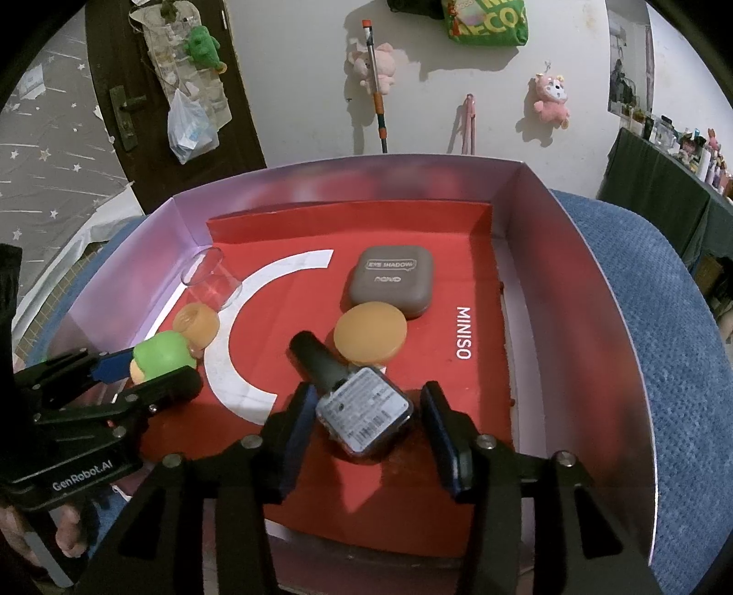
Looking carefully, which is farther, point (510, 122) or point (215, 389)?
point (510, 122)

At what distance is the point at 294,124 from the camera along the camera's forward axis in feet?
3.684

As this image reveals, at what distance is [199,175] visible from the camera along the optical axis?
0.882 m

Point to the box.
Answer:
(609, 293)

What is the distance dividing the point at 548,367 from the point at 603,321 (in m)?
0.049

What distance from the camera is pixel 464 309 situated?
0.517ft

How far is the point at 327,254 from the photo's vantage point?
8.29 inches

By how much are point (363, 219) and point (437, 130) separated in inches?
45.99

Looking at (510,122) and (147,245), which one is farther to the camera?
(510,122)

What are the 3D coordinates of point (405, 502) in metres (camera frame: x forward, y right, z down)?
(0.099, 0.016, 0.077)

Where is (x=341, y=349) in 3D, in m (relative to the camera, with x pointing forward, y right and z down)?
(0.136, -0.012, 0.015)

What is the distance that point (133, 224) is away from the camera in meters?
0.410

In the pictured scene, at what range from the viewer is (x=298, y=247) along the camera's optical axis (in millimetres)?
221

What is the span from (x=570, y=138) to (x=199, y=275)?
4.851 feet

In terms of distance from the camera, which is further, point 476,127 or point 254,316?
point 476,127

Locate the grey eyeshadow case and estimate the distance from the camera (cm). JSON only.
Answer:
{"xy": [392, 282], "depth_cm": 15.7}

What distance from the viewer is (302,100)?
3.324ft

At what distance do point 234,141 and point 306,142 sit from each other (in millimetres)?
367

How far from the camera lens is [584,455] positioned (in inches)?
2.73
